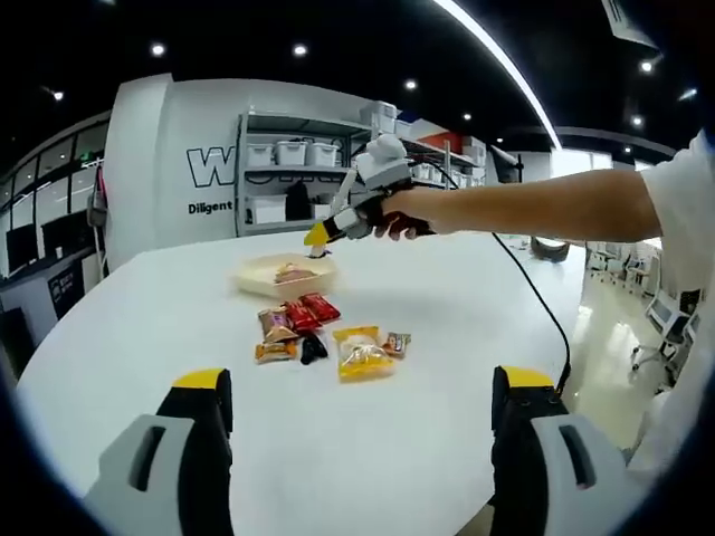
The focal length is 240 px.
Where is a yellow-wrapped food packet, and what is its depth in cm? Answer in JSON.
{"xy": [363, 362], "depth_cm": 21.5}
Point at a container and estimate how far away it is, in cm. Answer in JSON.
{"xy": [288, 151], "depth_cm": 206.3}
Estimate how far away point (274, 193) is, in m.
2.598
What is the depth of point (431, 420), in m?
0.156
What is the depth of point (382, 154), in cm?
30.1
